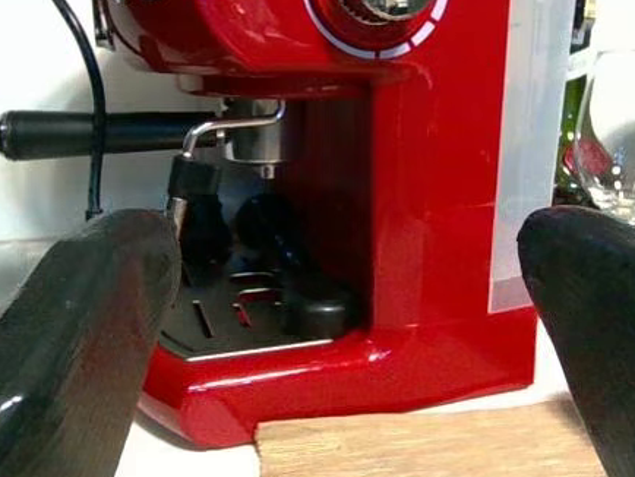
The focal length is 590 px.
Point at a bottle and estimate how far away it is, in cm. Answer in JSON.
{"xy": [568, 192], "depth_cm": 43.1}
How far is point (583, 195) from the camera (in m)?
0.419
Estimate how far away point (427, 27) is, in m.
0.274
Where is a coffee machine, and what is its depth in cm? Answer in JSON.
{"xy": [369, 18], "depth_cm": 25.6}
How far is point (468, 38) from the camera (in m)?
0.282
